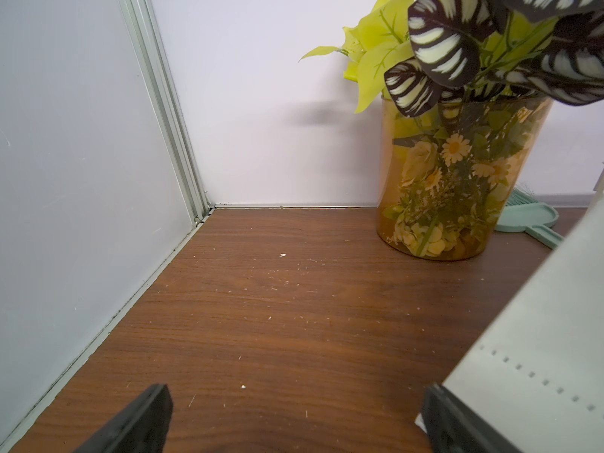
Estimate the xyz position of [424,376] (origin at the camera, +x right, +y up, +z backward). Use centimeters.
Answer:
(9.9, -11.4, -20.0)

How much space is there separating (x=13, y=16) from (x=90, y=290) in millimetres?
267

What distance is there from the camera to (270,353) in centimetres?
22.5

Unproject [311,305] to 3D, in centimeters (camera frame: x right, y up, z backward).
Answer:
(1.0, -8.1, -27.2)

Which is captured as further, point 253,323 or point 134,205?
point 134,205

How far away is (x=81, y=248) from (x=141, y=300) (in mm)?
94

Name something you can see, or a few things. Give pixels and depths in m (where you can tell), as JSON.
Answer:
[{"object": "green brush", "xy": [526, 217], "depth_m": 0.380}, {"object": "white delivery bag", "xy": [580, 333]}]

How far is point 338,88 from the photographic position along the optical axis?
0.415 m

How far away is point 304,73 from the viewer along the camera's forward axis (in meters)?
0.412

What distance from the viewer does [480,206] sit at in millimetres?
294

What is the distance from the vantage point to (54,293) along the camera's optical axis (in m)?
0.266

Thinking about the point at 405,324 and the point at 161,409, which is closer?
the point at 161,409

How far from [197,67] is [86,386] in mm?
438

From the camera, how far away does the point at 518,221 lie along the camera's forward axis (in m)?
0.374

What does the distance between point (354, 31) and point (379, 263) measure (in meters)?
0.233

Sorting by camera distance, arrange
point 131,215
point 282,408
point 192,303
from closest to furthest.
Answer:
point 282,408, point 192,303, point 131,215

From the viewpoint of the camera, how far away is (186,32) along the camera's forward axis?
41.6cm

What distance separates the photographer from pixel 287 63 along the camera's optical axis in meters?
0.411
